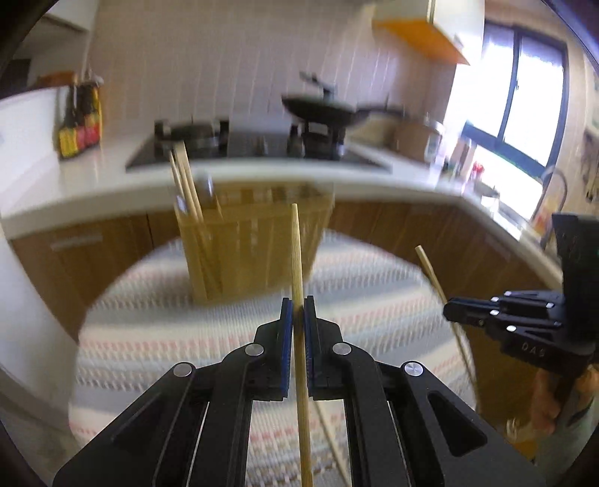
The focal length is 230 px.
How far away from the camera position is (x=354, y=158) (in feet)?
2.189

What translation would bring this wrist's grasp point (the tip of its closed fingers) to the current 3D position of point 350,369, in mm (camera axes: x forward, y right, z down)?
(-62, 17, 5)

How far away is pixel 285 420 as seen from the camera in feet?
0.646

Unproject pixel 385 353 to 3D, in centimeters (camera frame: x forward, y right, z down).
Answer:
(28.3, 12.1, 14.6)

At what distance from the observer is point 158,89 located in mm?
585

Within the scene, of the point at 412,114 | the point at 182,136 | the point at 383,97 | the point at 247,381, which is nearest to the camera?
the point at 247,381

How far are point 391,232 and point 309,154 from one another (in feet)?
1.220

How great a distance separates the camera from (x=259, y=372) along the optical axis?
0.070 m

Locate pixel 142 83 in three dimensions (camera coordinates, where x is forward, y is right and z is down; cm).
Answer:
(53.3, -58.2, -61.3)

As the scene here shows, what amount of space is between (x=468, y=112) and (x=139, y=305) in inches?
73.04

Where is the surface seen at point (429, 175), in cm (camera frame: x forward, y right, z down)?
(82.8, 54.9, -30.7)

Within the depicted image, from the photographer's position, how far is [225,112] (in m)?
0.773

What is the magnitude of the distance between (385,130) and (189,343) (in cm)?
134.5

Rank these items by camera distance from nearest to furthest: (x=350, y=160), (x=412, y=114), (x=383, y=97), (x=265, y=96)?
(x=350, y=160), (x=265, y=96), (x=383, y=97), (x=412, y=114)

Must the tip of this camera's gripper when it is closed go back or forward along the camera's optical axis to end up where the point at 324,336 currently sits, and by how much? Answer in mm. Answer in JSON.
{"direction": "back", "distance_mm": 40}

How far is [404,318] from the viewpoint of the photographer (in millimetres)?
336

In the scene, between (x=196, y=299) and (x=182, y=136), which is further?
(x=182, y=136)

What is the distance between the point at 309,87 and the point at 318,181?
27.15 inches

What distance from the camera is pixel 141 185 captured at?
0.996 feet

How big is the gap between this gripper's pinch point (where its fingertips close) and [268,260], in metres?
0.158

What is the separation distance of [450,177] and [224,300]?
1150 millimetres

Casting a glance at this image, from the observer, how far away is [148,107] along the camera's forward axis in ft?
1.998

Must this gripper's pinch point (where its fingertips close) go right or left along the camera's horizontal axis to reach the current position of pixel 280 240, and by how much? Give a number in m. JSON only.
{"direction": "left", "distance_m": 0.022}

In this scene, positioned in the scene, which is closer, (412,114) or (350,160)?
(350,160)

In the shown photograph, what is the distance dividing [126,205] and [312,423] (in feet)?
1.380

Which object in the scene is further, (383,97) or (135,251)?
(383,97)

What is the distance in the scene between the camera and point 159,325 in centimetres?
25.1
